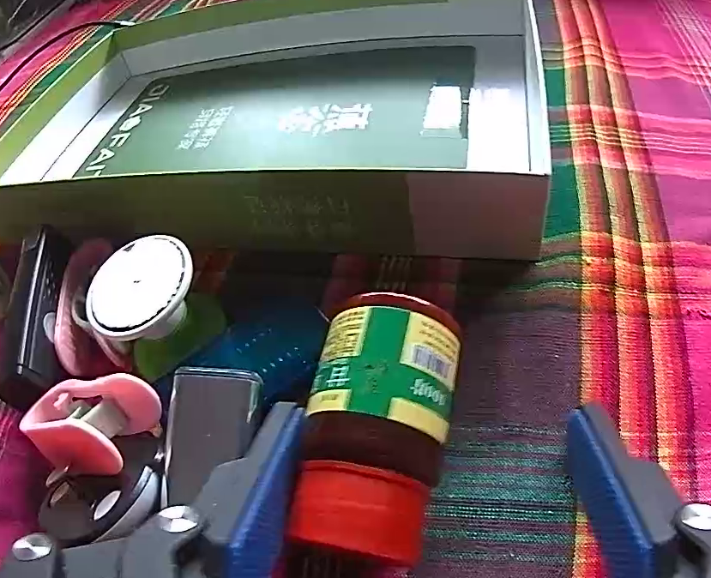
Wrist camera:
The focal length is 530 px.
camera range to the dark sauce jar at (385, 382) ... 4.1 inches.
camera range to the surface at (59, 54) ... 15.1 inches.
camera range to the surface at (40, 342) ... 5.6 inches.
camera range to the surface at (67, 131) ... 9.9 inches.
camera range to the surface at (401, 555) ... 3.7 inches.
